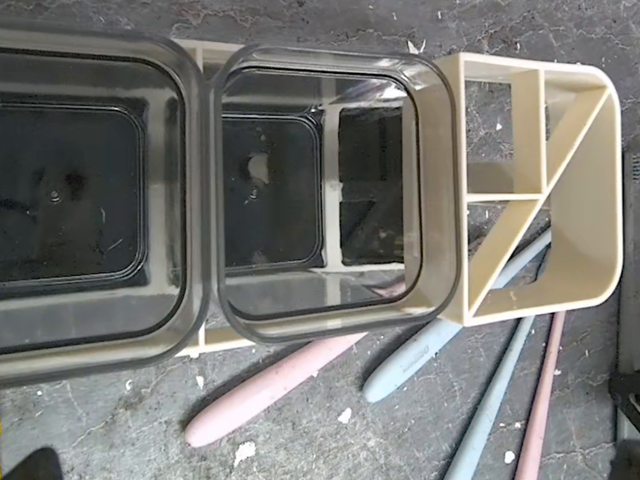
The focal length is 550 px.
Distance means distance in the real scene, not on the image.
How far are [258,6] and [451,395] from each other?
21.9 cm

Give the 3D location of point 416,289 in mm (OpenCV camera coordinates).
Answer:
(32, 14, 184)

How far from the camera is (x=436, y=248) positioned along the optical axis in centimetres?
17.6

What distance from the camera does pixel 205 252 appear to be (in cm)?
15.0

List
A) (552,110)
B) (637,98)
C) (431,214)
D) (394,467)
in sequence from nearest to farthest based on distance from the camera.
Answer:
(431,214) → (552,110) → (394,467) → (637,98)

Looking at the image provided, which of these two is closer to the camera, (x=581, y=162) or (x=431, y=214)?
(x=431, y=214)

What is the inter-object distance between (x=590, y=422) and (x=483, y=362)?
0.315 feet

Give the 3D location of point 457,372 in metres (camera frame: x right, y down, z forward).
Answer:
(0.077, 0.068, 0.315)

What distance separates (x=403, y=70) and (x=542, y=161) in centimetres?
5.7

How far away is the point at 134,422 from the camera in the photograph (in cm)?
24.8

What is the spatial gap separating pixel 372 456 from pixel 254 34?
0.680ft

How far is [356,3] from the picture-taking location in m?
0.274

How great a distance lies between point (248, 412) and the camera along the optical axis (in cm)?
26.1

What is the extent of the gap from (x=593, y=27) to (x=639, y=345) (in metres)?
0.201

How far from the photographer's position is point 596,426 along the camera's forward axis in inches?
14.24

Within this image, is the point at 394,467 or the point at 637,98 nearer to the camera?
the point at 394,467

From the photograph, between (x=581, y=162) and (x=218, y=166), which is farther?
(x=581, y=162)

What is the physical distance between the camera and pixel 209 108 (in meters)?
0.147

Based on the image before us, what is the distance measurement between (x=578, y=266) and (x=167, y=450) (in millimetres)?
186

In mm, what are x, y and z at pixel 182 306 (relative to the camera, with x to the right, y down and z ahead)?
(-36, 15, 150)

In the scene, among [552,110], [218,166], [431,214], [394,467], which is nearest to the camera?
[218,166]

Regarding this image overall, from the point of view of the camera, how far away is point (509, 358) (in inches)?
12.77

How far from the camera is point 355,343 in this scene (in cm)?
28.8
